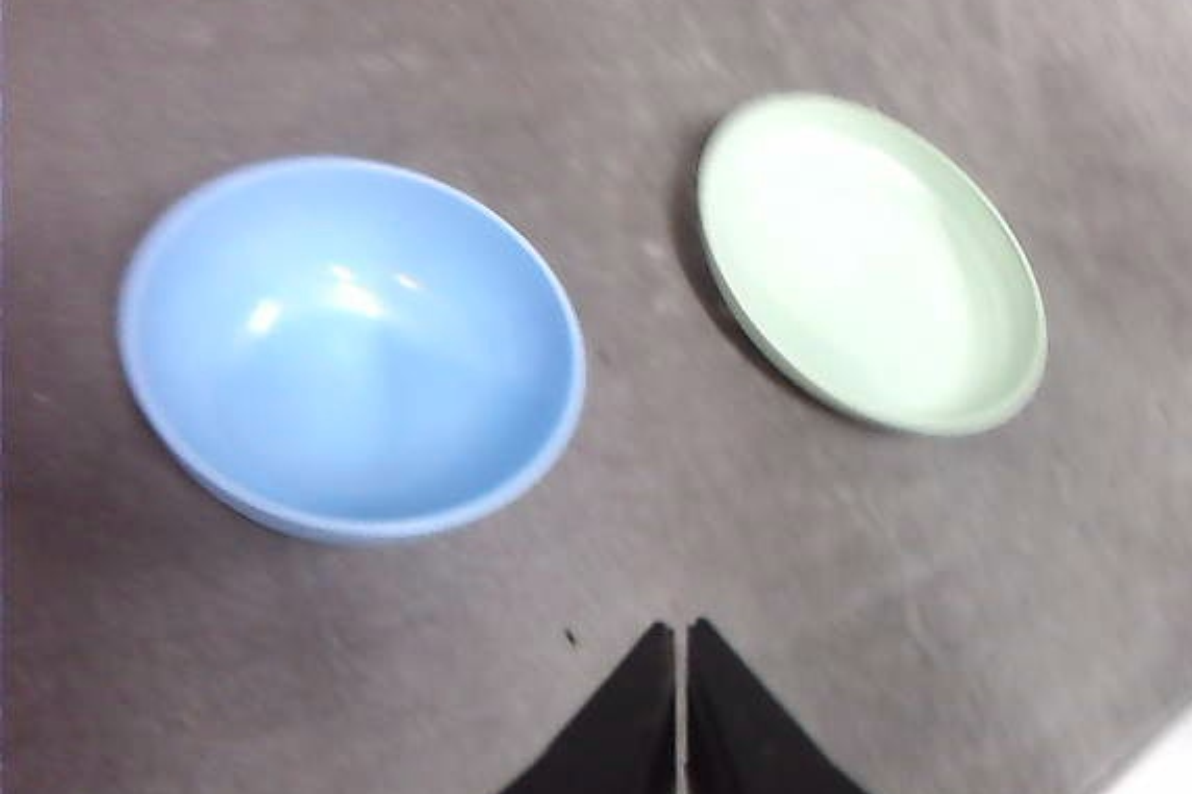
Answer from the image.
How wide does the bowl measure?
Just about 138 mm.

What is the direct line distance between the plate @ x=874, y=261 and the bowl @ x=351, y=344?
approx 277 mm

